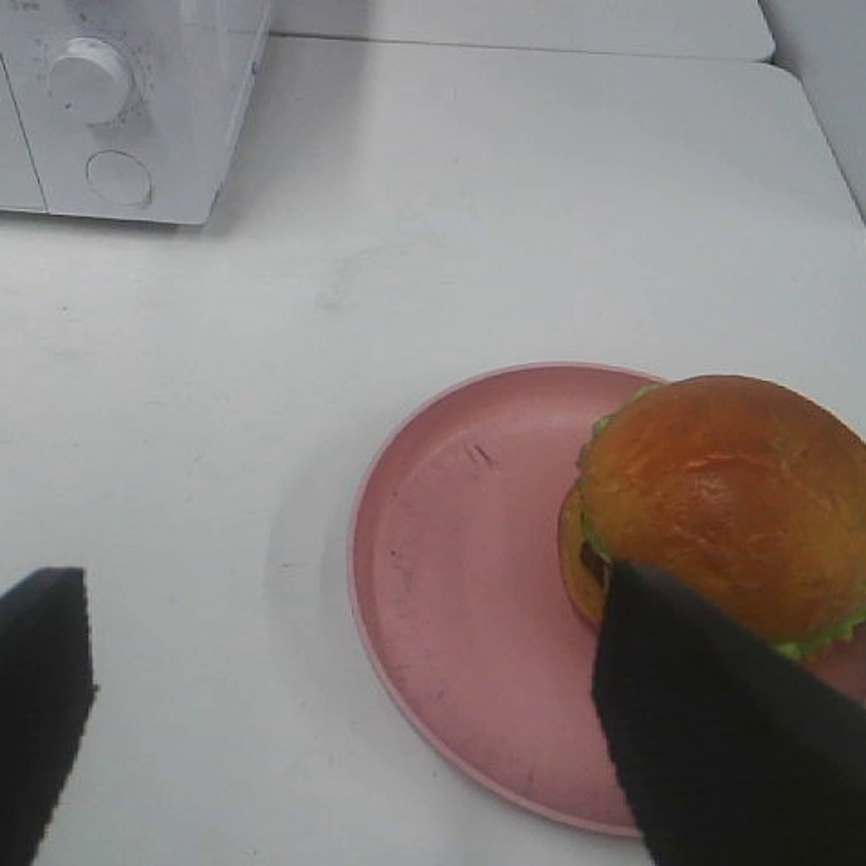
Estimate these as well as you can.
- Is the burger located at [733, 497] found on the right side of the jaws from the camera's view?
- yes
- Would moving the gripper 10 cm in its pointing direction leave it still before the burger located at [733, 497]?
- yes
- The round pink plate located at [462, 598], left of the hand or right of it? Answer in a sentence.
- To bring the tool in line with the round pink plate located at [462, 598], nudge it right.
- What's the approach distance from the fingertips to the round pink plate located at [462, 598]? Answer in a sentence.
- Depth-wise, along the approach, the round pink plate located at [462, 598] lies in front of the fingers by 22.8 cm.
